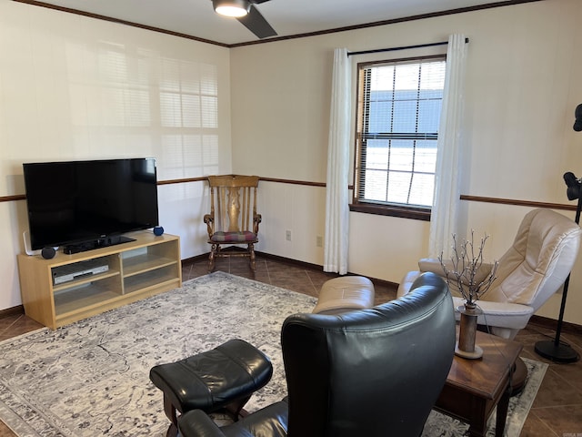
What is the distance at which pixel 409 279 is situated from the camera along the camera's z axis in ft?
9.84

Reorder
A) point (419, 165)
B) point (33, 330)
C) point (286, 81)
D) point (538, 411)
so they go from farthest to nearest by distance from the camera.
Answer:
point (286, 81)
point (419, 165)
point (33, 330)
point (538, 411)

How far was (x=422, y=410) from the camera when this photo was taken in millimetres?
1306

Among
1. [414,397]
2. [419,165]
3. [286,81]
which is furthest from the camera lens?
[286,81]

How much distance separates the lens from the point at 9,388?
2.59 m

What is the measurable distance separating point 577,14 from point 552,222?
66.5 inches

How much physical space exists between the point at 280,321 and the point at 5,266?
2.33 m

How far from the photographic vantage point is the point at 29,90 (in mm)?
3559

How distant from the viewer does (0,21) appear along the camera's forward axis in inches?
131

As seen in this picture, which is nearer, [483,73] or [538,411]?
[538,411]

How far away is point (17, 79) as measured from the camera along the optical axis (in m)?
3.48

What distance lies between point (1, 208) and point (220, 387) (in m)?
2.72

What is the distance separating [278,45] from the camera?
16.0 ft

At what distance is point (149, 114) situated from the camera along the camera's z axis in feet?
14.8

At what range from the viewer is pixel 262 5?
3.60m

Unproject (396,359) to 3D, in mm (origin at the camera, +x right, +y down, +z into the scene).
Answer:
(277, 370, 1135)

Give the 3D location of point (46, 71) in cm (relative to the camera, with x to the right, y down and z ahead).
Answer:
(-207, -125, 365)

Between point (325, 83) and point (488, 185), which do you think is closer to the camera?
point (488, 185)

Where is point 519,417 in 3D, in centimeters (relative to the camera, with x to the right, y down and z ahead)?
(125, 109, 236)

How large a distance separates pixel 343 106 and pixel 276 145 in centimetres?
106

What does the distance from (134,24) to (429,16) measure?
9.16 ft

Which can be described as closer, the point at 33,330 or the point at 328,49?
the point at 33,330

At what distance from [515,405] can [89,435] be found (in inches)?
91.3
